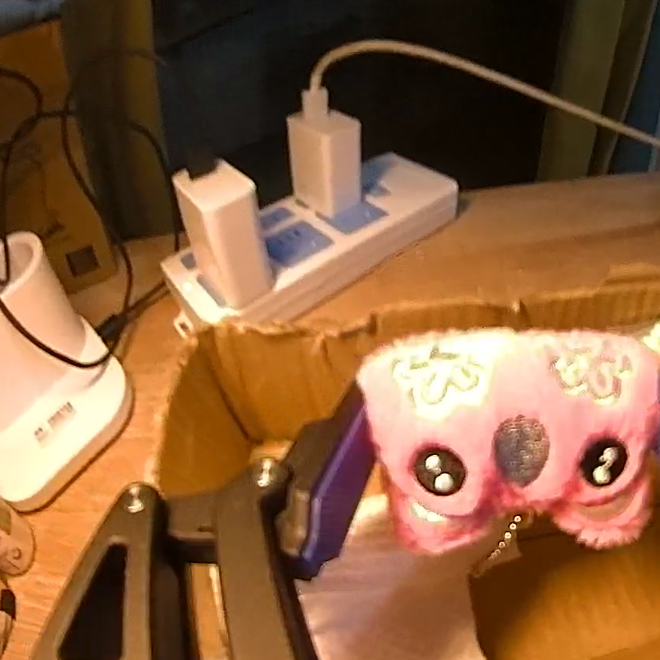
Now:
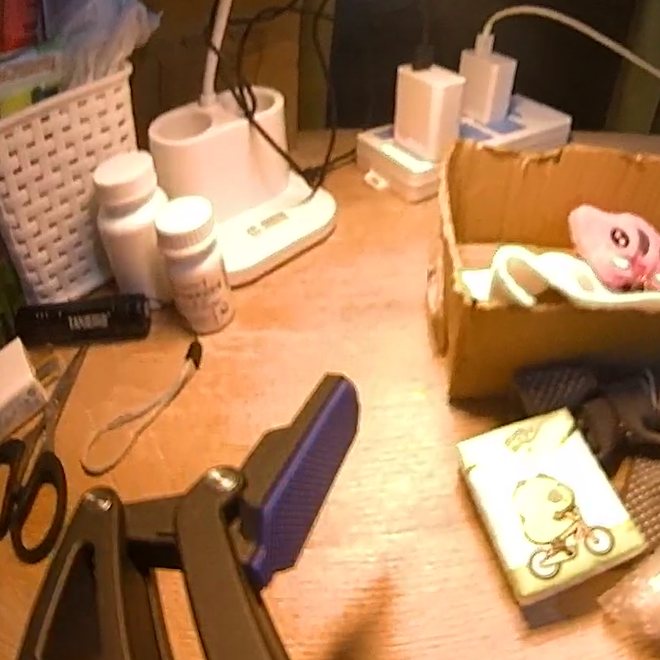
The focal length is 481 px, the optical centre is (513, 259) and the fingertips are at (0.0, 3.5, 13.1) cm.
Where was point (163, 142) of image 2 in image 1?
out of view
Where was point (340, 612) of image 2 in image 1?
out of view
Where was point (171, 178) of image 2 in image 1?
out of view
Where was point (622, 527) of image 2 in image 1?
out of view
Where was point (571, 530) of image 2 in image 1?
out of view
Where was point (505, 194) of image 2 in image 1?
[304, 381]
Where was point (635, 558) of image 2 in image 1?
out of view
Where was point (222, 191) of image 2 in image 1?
out of view
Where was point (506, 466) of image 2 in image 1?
out of view
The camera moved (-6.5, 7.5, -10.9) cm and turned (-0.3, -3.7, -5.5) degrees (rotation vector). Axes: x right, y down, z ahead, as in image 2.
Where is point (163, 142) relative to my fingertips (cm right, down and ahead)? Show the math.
In image 1: out of view, so can't triangulate
Depth by eye ≈ 20.1 cm
Right of the camera ≈ -18.7 cm
Down from the camera ≈ -6.2 cm
Offset = (right, down, depth) - fingertips = (-18.7, -6.2, 20.1) - (0.0, 3.5, 13.1) = (-18.7, -9.7, 7.0) cm
Between the fingers? no
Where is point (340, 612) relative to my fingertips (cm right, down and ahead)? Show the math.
In image 1: out of view, so can't triangulate
Depth by eye ≈ 12.3 cm
Right of the camera ≈ -5.9 cm
Down from the camera ≈ 12.0 cm
Offset = (right, down, depth) - fingertips = (-5.9, 12.0, 12.3) - (0.0, 3.5, 13.1) = (-5.9, 8.5, -0.8) cm
Between the fingers? no
